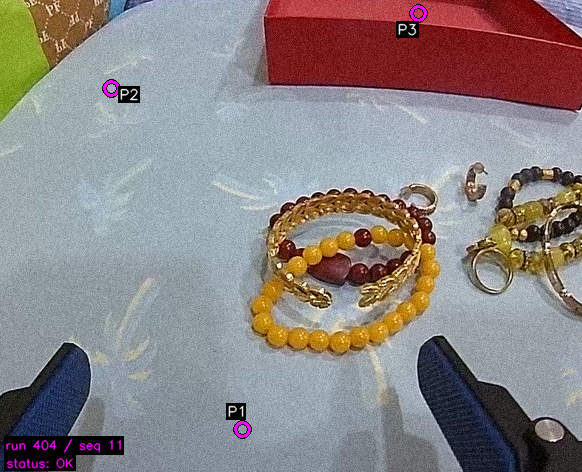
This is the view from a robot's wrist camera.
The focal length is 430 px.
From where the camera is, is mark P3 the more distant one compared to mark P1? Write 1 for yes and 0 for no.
1
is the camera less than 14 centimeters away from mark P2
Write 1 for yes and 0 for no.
0
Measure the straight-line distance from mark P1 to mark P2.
Around 26 centimeters.
